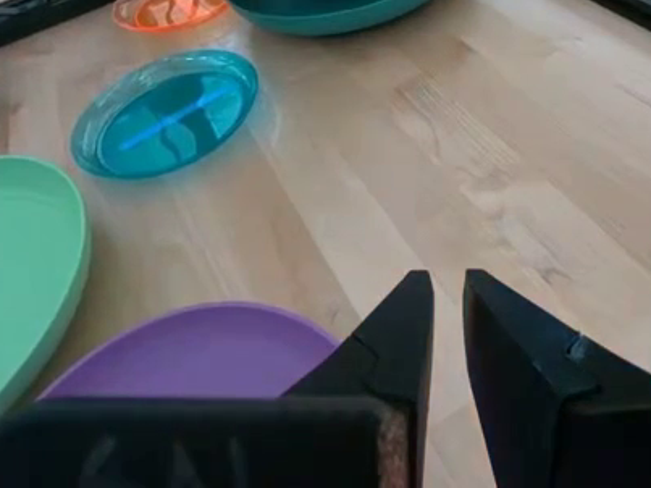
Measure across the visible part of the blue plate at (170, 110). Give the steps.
Actual span ≈ 15.2 cm
Edges: (75, 156), (256, 74)
Span in pixels = √((256 - 75)² + (156 - 74)²) = 199 px
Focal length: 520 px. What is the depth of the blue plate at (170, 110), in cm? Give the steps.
Distance from the camera = focal length × actual span / span in pixels = 520 × 15.2 / 199 = 39.7 cm
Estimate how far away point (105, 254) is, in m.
0.34
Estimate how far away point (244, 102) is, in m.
0.41
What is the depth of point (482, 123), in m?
0.35
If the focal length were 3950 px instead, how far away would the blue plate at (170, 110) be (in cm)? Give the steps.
Distance from the camera = focal length × actual span / span in pixels = 3950 × 15.2 / 199 = 301.7 cm
